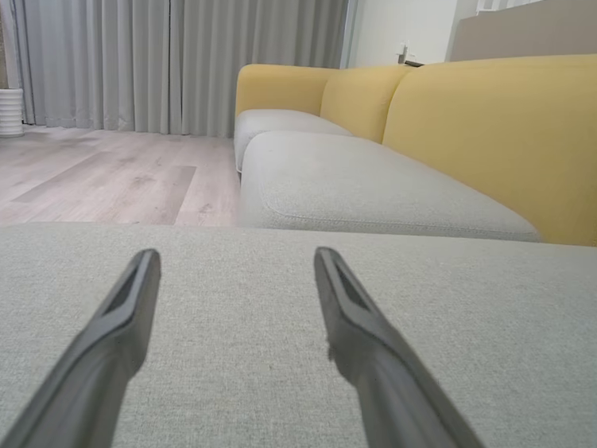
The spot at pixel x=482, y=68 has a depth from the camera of 1190 mm.
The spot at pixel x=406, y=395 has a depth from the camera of 68 mm.
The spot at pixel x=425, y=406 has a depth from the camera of 65 mm.
